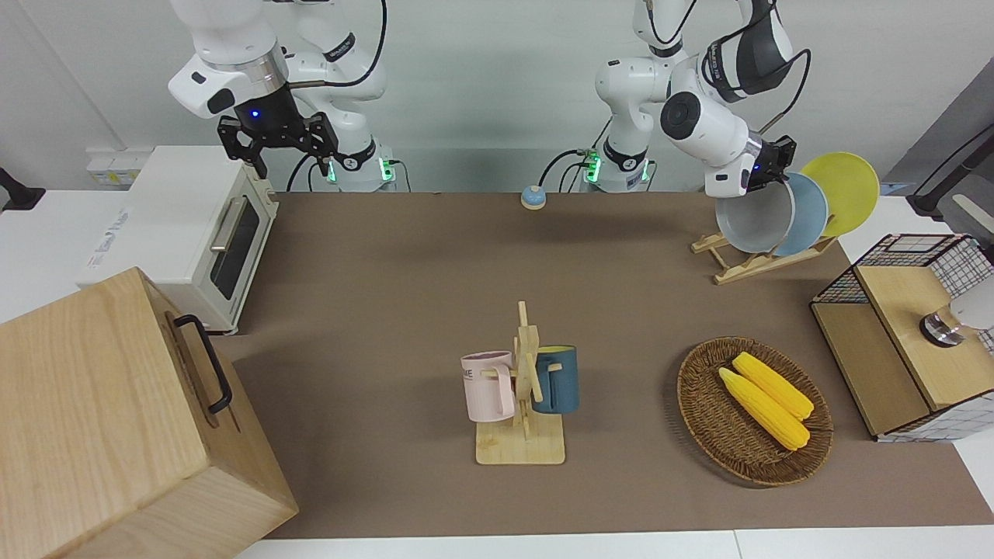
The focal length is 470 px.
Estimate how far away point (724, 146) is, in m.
0.759
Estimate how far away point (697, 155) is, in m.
0.778
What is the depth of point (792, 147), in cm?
86.2
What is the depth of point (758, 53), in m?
0.684
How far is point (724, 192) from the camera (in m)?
0.824
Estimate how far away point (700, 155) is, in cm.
77.6
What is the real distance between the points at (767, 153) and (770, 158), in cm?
1.5
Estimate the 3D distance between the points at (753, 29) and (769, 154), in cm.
22.8
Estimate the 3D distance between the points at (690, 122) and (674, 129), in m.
0.027
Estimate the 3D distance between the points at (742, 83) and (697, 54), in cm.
9.4
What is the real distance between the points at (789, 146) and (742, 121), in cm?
15.0
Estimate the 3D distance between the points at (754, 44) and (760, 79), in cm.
5.0
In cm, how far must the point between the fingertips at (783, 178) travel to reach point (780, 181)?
2.3
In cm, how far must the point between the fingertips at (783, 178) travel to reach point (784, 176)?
2.5
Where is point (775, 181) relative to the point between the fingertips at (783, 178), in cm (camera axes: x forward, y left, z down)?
-1.2, 2.2, 0.9
